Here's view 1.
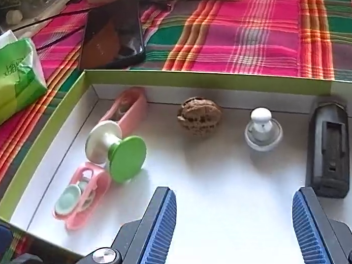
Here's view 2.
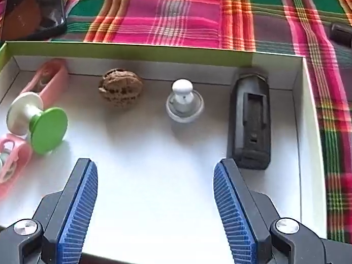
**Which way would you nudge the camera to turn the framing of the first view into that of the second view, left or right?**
right

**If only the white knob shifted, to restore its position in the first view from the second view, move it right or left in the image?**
right

